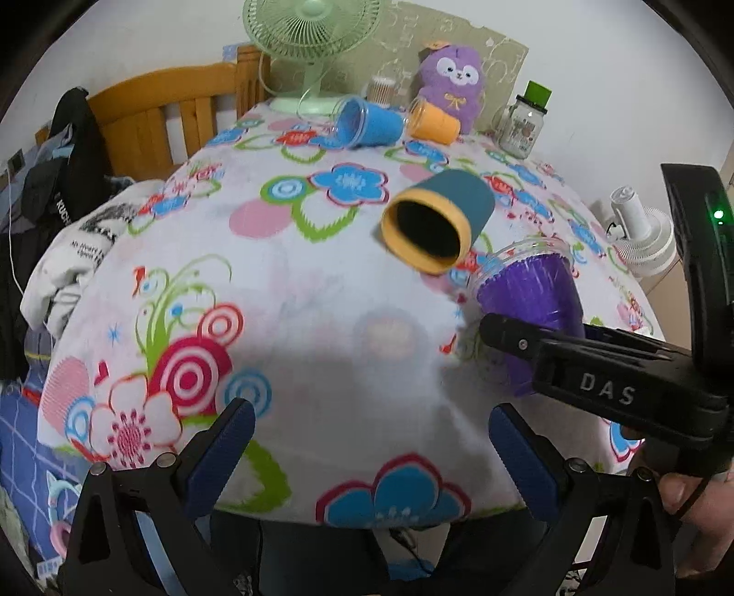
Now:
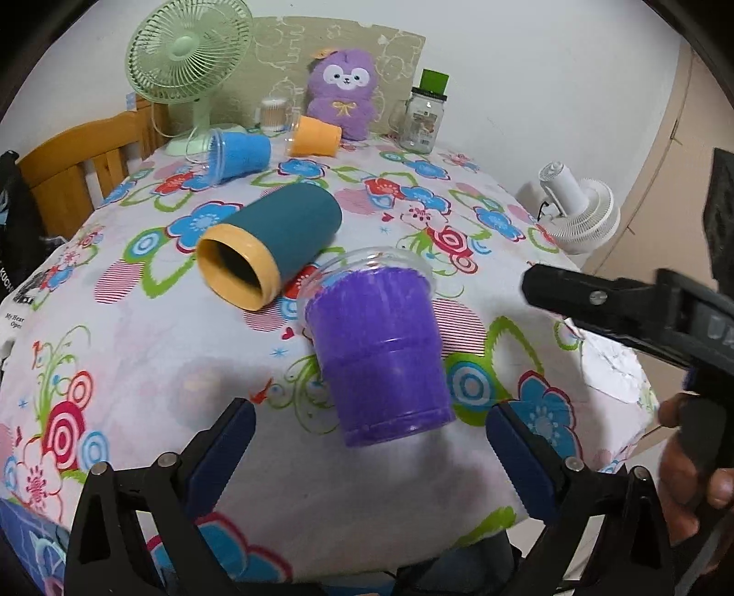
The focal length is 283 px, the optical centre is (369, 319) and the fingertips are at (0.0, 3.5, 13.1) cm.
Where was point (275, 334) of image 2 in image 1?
[449, 297]
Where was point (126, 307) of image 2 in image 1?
[280, 246]
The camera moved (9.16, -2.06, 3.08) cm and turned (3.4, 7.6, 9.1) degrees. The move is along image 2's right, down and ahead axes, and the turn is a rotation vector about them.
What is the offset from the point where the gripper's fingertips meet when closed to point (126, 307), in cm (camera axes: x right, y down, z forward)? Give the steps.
In image 1: (280, 246)
Lens distortion: too large to triangulate
Depth ≈ 16.1 cm
Right of the camera ≈ -19.1 cm
Down from the camera ≈ -1.0 cm
Offset = (right, down, depth) − fingertips = (-19.1, -1.0, 16.1) − (0.0, 3.5, 13.1) = (-19.1, -4.5, 3.0) cm
Between the fingers? no
